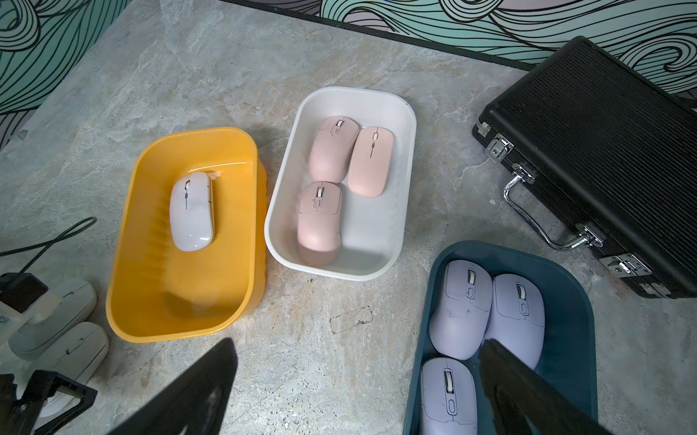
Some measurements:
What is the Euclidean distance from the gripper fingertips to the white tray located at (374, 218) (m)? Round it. The straight-line distance between the gripper tips and the white tray located at (374, 218) is 0.27 metres.
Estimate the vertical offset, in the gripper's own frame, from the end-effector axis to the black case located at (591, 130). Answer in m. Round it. In the gripper frame, the vertical correction needed to align with the black case located at (591, 130) is 0.04 metres up.
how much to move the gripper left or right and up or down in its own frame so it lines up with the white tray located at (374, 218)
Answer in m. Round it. Aligning the claw with the white tray located at (374, 218) in the tool frame takes 0.03 metres right and 0.08 metres down.
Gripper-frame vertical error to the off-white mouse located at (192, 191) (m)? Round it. For the arm to point straight at the off-white mouse located at (192, 191), its up/down shift in gripper coordinates is 0.04 metres down.
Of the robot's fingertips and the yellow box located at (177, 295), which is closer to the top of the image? The yellow box located at (177, 295) is closer to the top edge than the robot's fingertips.
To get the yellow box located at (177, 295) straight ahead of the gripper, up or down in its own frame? In gripper coordinates, the vertical direction toward the yellow box located at (177, 295) is down.
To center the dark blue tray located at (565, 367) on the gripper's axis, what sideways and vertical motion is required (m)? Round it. The sideways and vertical offset from the gripper's axis to the dark blue tray located at (565, 367) is 0.23 metres right and 0.16 metres down.
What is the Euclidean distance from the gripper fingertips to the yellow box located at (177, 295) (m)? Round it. The straight-line distance between the gripper tips and the yellow box located at (177, 295) is 0.34 metres.
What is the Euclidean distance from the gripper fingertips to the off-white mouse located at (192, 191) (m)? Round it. The straight-line distance between the gripper tips and the off-white mouse located at (192, 191) is 0.37 metres.
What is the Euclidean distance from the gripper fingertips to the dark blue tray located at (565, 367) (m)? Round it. The straight-line distance between the gripper tips and the dark blue tray located at (565, 367) is 0.30 metres.
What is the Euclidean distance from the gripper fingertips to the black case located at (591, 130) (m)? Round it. The straight-line distance between the gripper tips and the black case located at (591, 130) is 0.42 metres.
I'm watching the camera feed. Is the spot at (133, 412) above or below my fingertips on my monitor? The spot at (133, 412) appears below the fingertips in the picture.
